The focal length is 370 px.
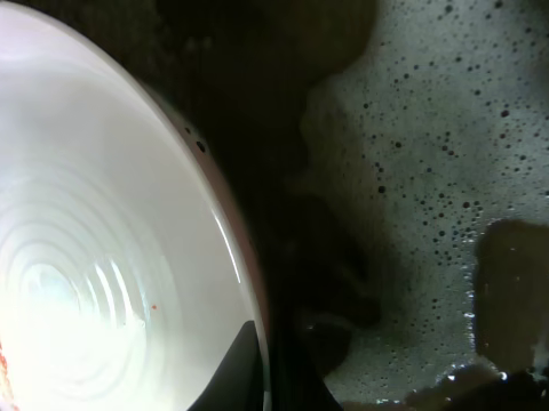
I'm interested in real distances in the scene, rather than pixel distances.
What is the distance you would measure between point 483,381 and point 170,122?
9.9 cm

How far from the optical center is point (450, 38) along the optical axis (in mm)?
74

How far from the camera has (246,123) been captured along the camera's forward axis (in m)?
0.093

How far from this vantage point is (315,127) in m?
0.087

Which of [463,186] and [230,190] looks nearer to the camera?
[463,186]

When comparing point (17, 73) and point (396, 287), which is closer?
point (396, 287)

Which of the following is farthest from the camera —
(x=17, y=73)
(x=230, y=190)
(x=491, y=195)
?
(x=17, y=73)

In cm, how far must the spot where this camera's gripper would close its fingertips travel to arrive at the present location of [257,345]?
1.6

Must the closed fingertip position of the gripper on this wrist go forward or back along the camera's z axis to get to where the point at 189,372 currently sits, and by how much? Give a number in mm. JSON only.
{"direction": "forward", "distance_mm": 18}

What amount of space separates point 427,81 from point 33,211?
5.16 inches

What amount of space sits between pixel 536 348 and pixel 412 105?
0.187 feet

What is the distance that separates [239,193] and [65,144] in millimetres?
64

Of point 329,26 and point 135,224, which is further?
point 135,224

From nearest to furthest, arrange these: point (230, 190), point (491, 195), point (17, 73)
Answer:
point (491, 195), point (230, 190), point (17, 73)

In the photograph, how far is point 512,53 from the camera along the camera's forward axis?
0.071 meters

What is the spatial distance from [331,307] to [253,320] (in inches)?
0.83

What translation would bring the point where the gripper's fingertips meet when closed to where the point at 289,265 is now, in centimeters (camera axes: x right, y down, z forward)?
(0.6, -1.9, 0.0)

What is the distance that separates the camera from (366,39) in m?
0.080

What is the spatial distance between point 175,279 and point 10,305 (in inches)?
3.33

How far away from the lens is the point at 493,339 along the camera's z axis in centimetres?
8.0

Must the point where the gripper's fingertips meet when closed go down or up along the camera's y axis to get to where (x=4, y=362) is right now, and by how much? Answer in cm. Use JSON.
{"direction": "down", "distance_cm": 3.0}

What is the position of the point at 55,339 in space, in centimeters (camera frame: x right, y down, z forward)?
(-8.2, 5.0, 13.6)

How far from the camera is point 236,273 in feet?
0.325

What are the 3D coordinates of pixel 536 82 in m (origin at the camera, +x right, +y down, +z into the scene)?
(0.049, -0.023, 0.070)

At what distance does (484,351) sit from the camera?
0.267 ft

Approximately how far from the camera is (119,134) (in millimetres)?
109

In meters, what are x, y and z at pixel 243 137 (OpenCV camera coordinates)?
(-0.008, -0.017, 0.094)
